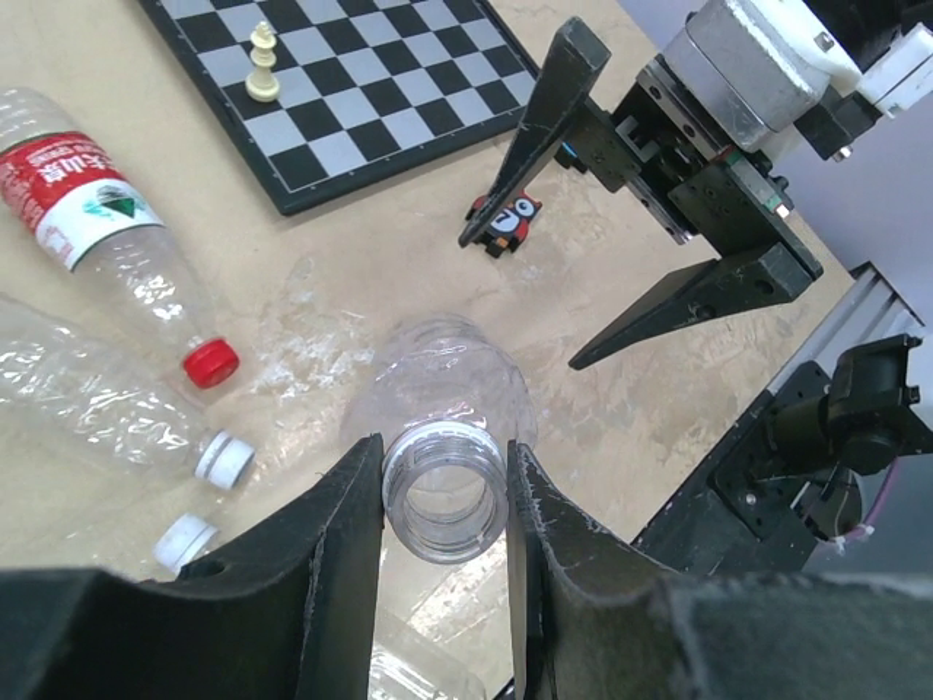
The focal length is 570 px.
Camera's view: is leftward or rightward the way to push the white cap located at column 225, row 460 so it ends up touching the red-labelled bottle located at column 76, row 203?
Leftward.
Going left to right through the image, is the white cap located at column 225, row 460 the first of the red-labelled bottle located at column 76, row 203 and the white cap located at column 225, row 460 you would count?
No.
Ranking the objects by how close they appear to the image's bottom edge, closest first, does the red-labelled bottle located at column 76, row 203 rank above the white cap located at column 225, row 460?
No.
